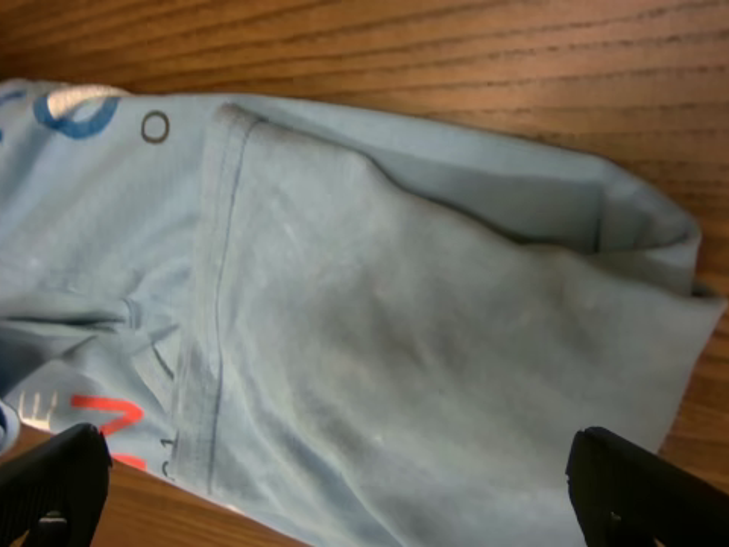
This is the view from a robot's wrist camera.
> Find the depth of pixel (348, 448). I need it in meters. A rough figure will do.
About 0.20 m.
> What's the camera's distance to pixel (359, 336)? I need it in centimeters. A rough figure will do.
It's 19 cm away.
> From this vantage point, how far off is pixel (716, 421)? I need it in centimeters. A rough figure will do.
I'd say 17 cm.
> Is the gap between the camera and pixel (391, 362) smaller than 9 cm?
Nope
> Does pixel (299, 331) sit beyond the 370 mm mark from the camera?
Nope
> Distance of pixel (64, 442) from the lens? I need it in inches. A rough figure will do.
It's 3 in away.
